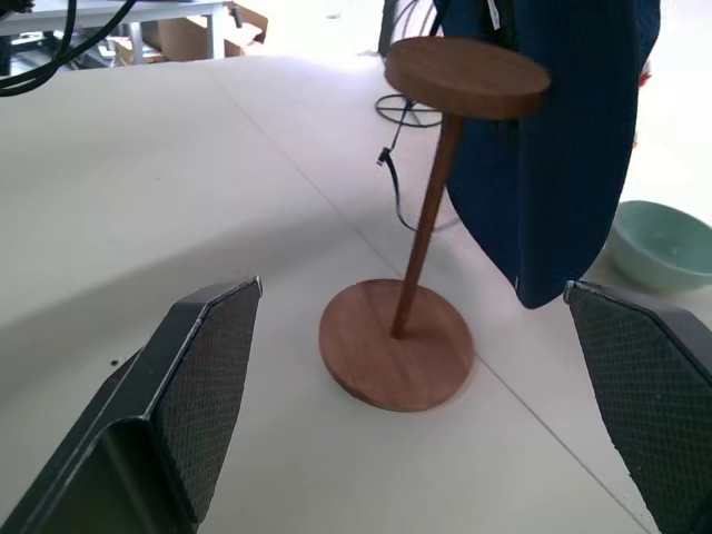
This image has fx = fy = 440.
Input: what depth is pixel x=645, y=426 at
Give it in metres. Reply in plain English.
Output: Its depth is about 0.074 m.
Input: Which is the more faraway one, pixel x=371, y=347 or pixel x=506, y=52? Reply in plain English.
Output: Pixel x=371, y=347 is deeper.
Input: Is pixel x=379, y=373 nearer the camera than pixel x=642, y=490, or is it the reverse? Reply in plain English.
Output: Pixel x=642, y=490 is closer to the camera.
